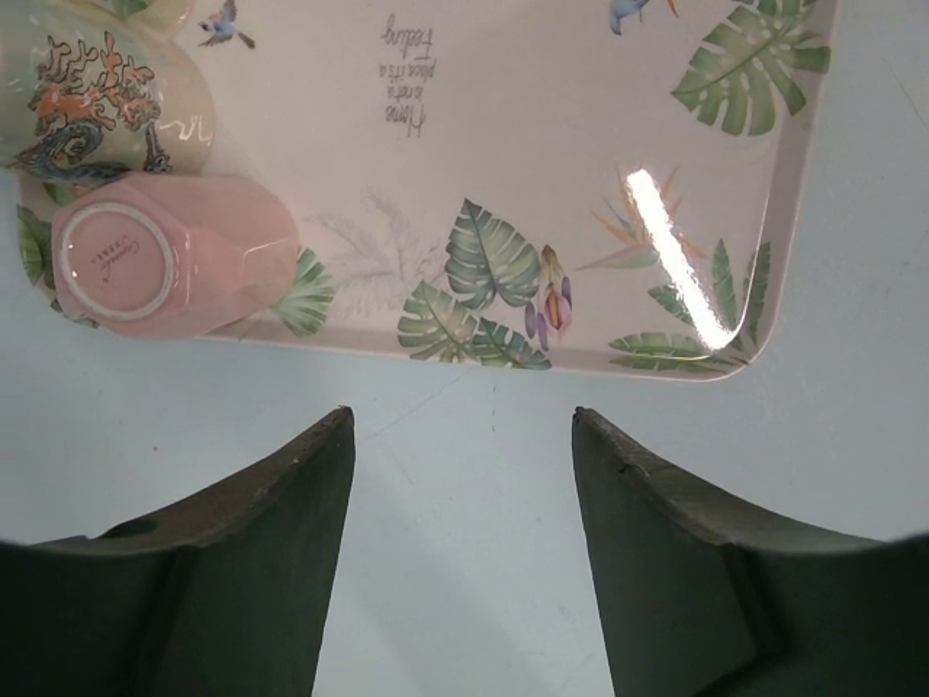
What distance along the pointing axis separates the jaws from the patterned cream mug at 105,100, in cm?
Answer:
15.3
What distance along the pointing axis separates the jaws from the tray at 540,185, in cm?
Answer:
20.7
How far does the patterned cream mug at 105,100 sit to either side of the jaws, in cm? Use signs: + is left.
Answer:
+15.2
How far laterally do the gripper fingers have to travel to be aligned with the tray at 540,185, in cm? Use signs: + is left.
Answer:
-4.5
